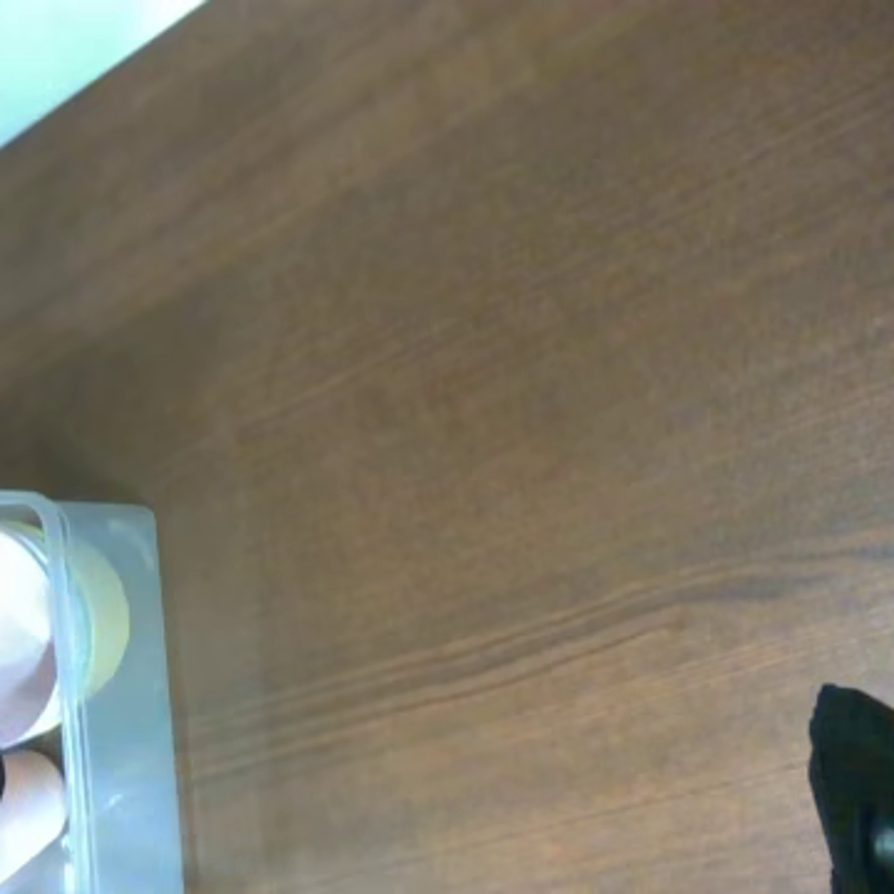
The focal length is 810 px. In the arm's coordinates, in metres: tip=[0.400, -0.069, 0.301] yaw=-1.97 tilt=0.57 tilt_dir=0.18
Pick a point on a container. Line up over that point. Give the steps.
Container: at (112, 853)
Going straight down, the gripper lands at: (602, 545)
Gap right in the picture ≈ -0.237 m
Gap up in the picture ≈ -0.161 m
Picture right, in the arm's axes = (cos(yaw), sin(yaw)) = (cos(-1.97), sin(-1.97)) = (-0.389, -0.921)
Picture up, in the arm's axes = (-sin(yaw), cos(yaw)) = (0.921, -0.389)
Move = gap right × picture right + gap up × picture up = -0.237 × (-0.389, -0.921) + (-0.161) × (0.921, -0.389) = (-0.056, 0.281) m
Target = tip + move = (0.400, -0.069) + (-0.056, 0.281) = (0.344, 0.212) m
Length of the move = √((-0.056)² + 0.281²) = 0.287 m
Lined up to begin with (within 0.02 m)? 0.287 ≥ 0.02, so no
